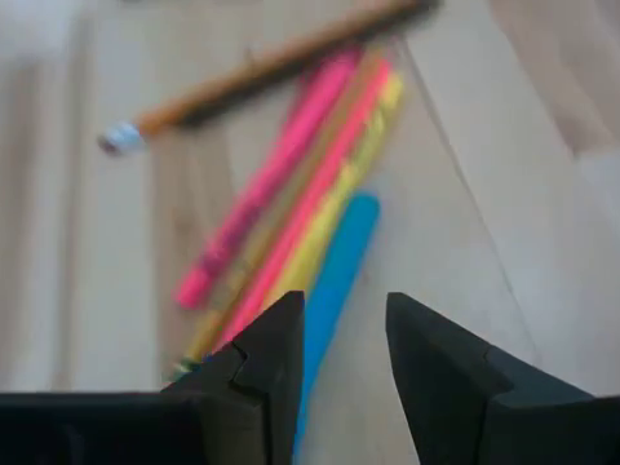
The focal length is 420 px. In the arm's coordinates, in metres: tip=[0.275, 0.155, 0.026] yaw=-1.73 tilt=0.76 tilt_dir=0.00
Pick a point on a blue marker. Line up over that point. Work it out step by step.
Blue marker: pixel (333, 287)
Where the gripper would land: (353, 334)
Offset right in the picture ≈ -0.006 m
Offset up in the picture ≈ 0.015 m
Picture right, in the arm's axes = (cos(yaw), sin(yaw)) = (cos(-1.73), sin(-1.73)) = (-0.159, -0.987)
Picture up, in the arm's axes = (-sin(yaw), cos(yaw)) = (0.987, -0.159)
Move = offset right * picture right + offset up * picture up = -0.006 * (-0.159, -0.987) + 0.015 * (0.987, -0.159) = (0.016, 0.004) m
Target = tip + move = (0.275, 0.155) + (0.016, 0.004) = (0.291, 0.159) m
Length of the move = sqrt(0.016^2 + 0.004^2) = 0.016 m
Lined up before the move (within 0.02 m)? 0.016 < 0.02, so yes
